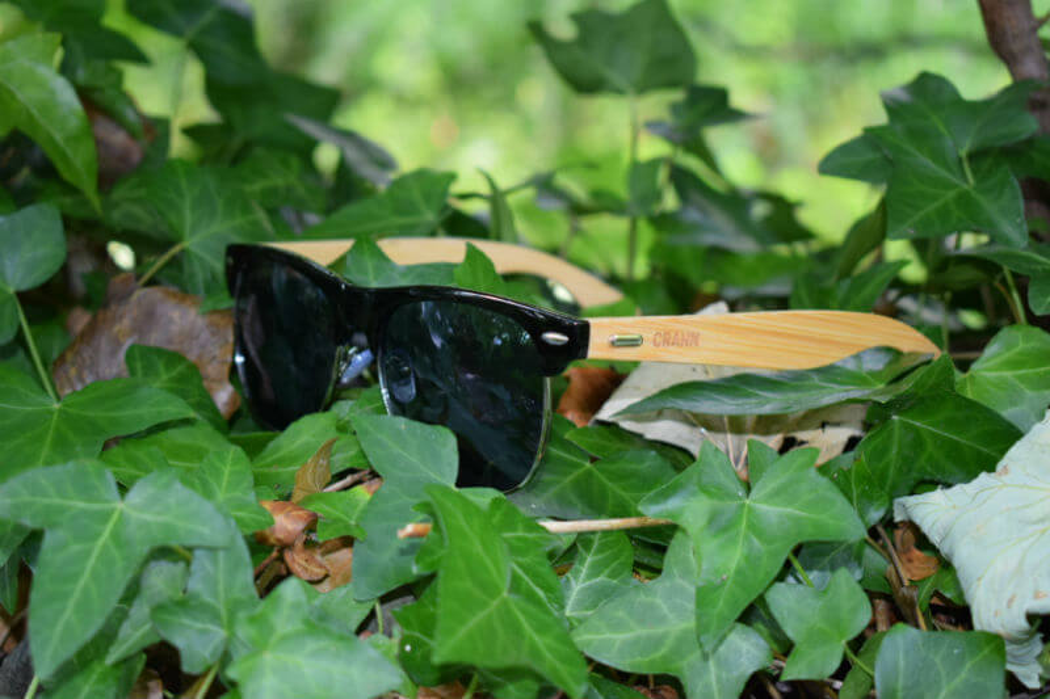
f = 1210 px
Depth ordering question: the black sunglasses frame in front of the point at (x=3, y=540) relative to the camera?
Nope
Give me the direct distance from the ivy leaf at (x=775, y=390) to the dark tinted lens at (x=469, y=384). Tell me briefly.
Estimated: 8.0 cm.
Tell me how far into the scene the dark tinted lens at (x=469, y=384) sits, measured from the camera. Tell me briefly.
Looks like 32.4 cm.
I'm trying to tell which is farther from the camera, the sunglasses or the twig at (x=558, y=525). Tell me briefly.
Probably the sunglasses.
Is the ivy leaf at (x=775, y=390) further away from the camera than the wooden temple arm at (x=457, y=251)?
Nope
